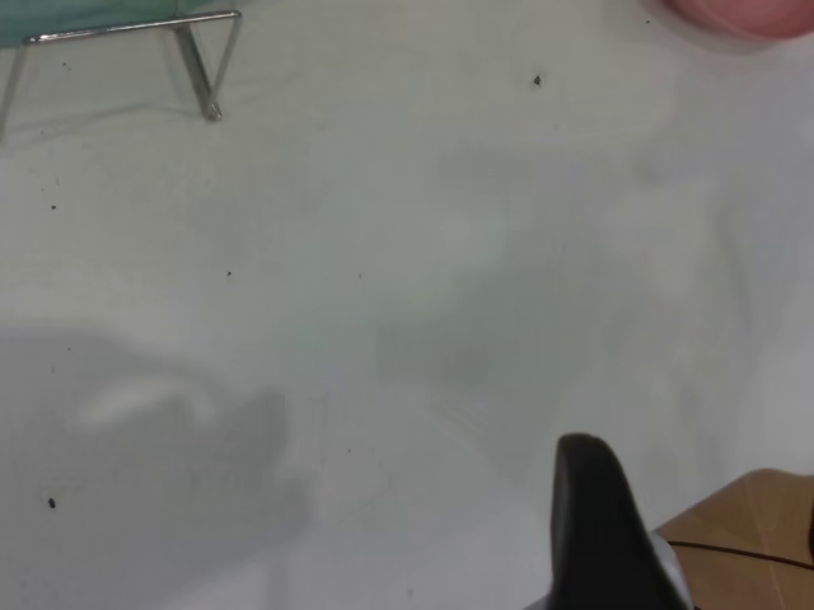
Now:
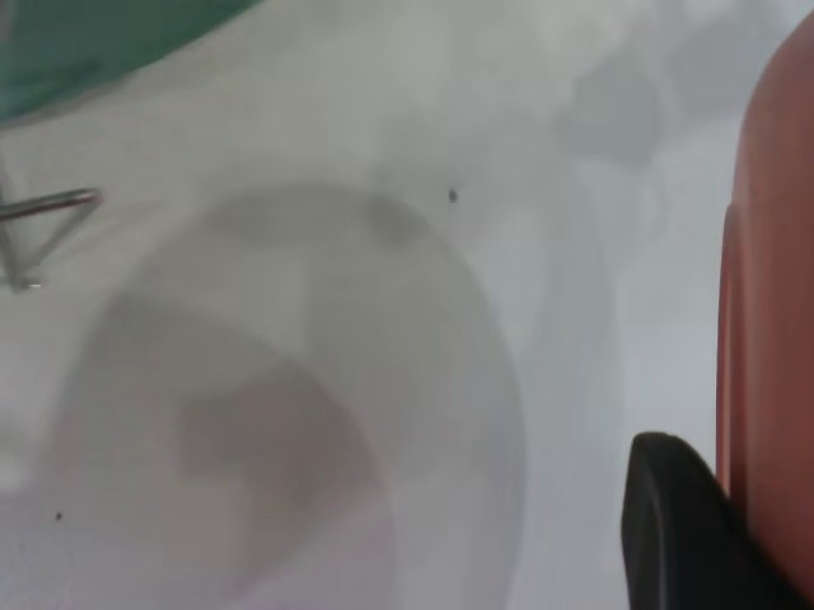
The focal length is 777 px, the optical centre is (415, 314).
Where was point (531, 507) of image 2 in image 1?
[592, 341]
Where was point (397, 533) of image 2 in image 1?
[473, 338]
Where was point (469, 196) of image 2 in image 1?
[551, 86]
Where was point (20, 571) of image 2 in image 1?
[212, 310]
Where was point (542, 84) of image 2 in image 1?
out of view
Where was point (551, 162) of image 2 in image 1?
[631, 60]
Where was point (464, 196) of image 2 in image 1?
[546, 85]
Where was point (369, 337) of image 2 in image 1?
[457, 190]
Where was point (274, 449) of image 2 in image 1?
[380, 261]
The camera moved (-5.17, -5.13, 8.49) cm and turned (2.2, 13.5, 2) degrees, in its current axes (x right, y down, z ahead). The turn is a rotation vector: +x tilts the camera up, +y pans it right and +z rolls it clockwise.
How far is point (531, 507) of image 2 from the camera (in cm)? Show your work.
Match in image 1: (592, 341)
Lens distortion: small
Corrected for the turn = (592, 341) rotated by (-2.2, -13.5, -2) degrees = (407, 367)
Parallax in y = 367 - 507 = -140 px
Pixels from centre = 367 - 314 = 53 px
Depth = (focal length * move down - pixels from centre * move ahead) / parallax = (777 * (-5.13) - 53 * 8.49) / (-140) = (-3986.01 - 449.97) / (-140) = -4435.98 / (-140) = 31.7 cm
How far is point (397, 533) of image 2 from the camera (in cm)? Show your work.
Match in image 1: (473, 338)
Lens distortion: small
Corrected for the turn = (473, 338) rotated by (-2.2, -13.5, -2) degrees = (290, 370)
Parallax in y = 370 - 533 = -163 px
Pixels from centre = 370 - 314 = 56 px
Depth = (focal length * move down - pixels from centre * move ahead) / parallax = (777 * (-5.13) - 56 * 8.49) / (-163) = (-3986.01 - 475.44) / (-163) = -4461.45 / (-163) = 27.4 cm
